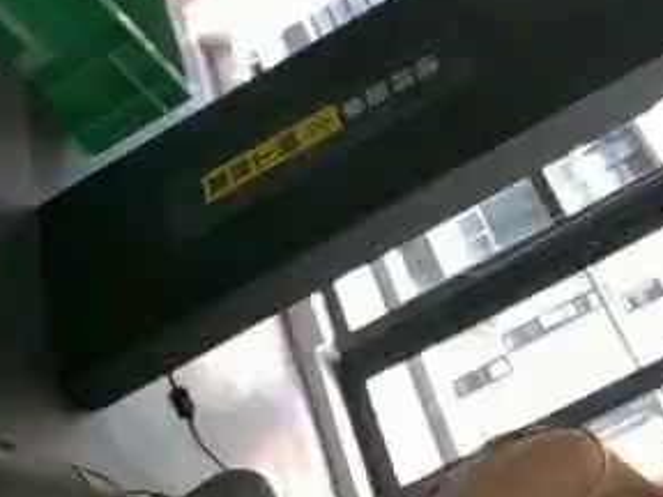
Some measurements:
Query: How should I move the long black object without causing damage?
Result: Support it along its length and check that nothing attached to it gets pulled or snagged.
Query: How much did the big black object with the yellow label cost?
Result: I can't tell its price from the photo.
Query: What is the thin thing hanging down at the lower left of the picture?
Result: A thin dark cable
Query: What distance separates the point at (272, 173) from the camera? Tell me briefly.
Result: Somewhere near 22.6in.
